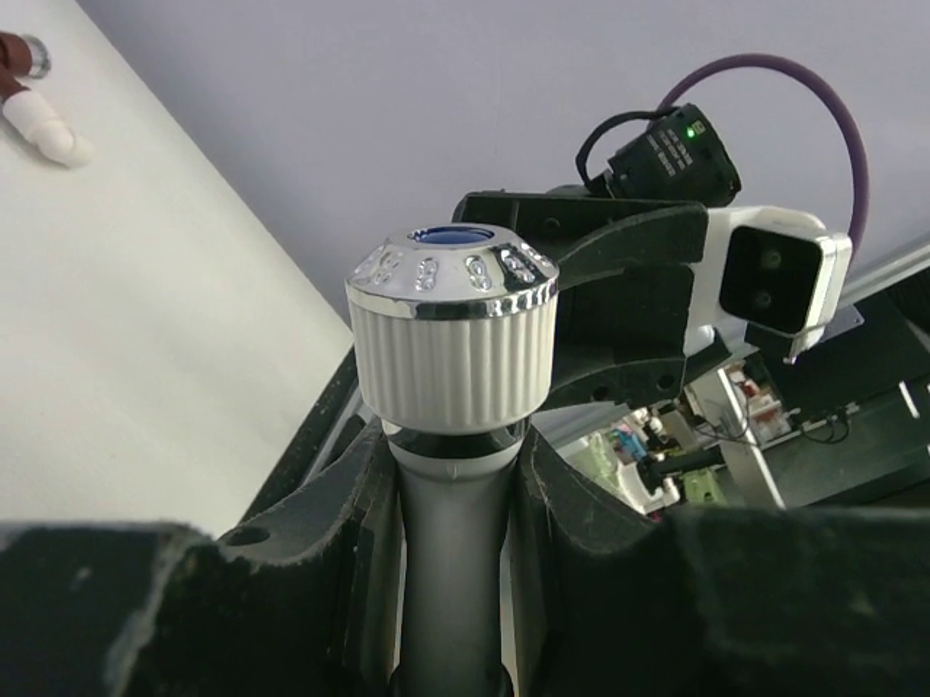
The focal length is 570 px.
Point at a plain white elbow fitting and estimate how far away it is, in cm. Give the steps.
Pixel: (34, 116)
Edges: (34, 145), (60, 117)
Span in pixels = √((60 − 34)² + (145 − 117)²) = 38 px
True span ≈ 3.3 cm
Depth = focal length × true span ÷ span in pixels = 570 × 3.3 ÷ 38 = 49.5 cm
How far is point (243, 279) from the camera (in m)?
0.678
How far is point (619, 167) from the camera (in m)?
0.311
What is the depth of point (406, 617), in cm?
11.2
